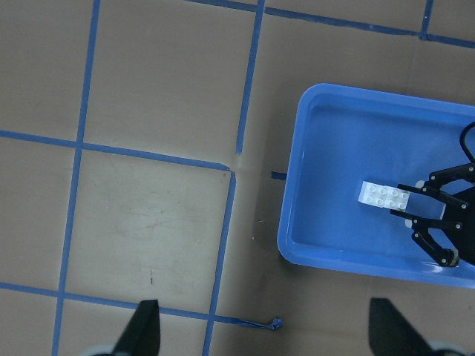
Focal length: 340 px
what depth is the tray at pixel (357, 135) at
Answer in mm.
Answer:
520
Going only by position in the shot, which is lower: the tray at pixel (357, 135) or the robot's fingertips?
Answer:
the robot's fingertips
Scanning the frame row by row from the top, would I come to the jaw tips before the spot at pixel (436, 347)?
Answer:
yes
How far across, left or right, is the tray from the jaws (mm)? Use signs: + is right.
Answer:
166
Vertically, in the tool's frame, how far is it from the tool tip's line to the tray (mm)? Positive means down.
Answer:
-86
